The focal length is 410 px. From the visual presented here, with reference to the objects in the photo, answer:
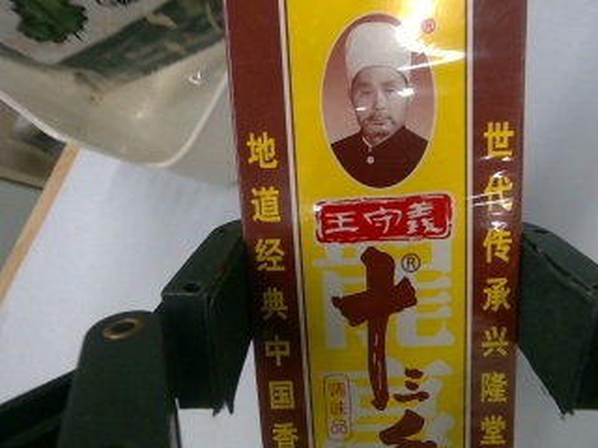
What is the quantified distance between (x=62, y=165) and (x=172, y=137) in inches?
7.28

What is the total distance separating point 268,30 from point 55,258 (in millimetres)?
318

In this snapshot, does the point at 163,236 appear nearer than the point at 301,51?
No

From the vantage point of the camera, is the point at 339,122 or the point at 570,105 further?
the point at 570,105

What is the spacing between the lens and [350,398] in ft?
0.269

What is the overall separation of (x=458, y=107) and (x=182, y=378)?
0.065 metres

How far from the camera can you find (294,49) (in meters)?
0.072

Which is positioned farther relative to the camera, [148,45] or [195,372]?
[148,45]

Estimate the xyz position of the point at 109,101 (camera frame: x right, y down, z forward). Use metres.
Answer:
(-0.127, -0.083, 0.286)

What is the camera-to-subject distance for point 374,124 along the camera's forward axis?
0.237 feet

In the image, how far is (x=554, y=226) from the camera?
14.2 centimetres

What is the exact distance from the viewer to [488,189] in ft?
0.235

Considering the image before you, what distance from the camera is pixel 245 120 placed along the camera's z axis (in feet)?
0.246

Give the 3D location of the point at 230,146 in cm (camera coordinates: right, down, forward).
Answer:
(-3.3, -3.9, 20.6)

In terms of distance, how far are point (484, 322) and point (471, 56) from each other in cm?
5.0

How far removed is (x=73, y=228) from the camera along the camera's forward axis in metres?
0.323

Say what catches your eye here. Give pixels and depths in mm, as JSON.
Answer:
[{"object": "box", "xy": [374, 232], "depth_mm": 75}]

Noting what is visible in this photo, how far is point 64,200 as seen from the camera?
0.340 m
